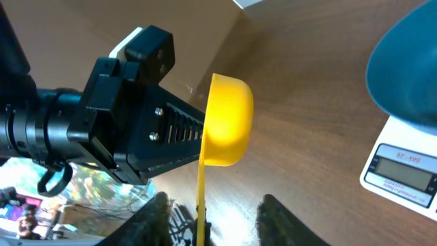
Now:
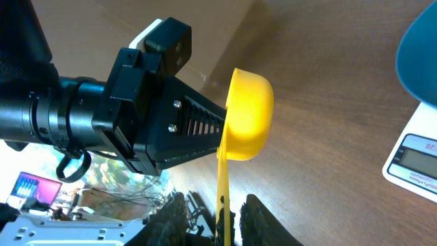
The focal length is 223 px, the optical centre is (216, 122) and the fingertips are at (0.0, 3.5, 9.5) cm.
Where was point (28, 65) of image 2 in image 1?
[4, 77]
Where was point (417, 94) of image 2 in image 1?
[386, 108]
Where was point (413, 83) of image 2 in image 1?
[382, 97]
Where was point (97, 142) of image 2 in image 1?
[78, 153]
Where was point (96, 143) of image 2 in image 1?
[78, 154]
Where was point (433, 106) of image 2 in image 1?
[401, 118]
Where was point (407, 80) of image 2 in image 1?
[376, 94]
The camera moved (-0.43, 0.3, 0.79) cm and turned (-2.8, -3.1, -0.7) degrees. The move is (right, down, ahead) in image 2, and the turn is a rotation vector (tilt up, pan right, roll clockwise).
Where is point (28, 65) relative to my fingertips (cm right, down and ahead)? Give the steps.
Same point in image 1: (4, 77)
Lens distortion: small
With the camera's turn undone = (4, 77) rotated by (2.8, 3.1, 0.7) degrees = (24, 66)
Disparity in x = 24 - 28 = -4 px, too small to triangulate
Estimated depth: about 14.7 cm
Right of the camera: about -12.6 cm
Down from the camera: about -3.9 cm
Offset = (right, down, depth) - fingertips = (-12.6, -3.9, 14.7) - (0.0, 3.5, 9.5) = (-12.6, -7.4, 5.2) cm
Between the fingers? no
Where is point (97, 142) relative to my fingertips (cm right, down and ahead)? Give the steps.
Same point in image 1: (78, 153)
Lens distortion: small
With the camera's turn undone = (78, 153) rotated by (2.8, 3.1, 0.7) degrees = (95, 140)
Disparity in x = 95 - 97 = -2 px, too small to triangulate
Estimated depth: about 16.3 cm
Right of the camera = (x - centre x) * depth / focal length = (97 - 216) * 16.3 / 223 = -8.7 cm
Down from the camera = (y - centre y) * depth / focal length = (142 - 122) * 16.3 / 223 = 1.5 cm
Offset = (right, down, depth) - fingertips = (-8.7, 1.5, 16.3) - (0.0, 3.5, 9.5) = (-8.7, -2.0, 6.8) cm
Between the fingers? no
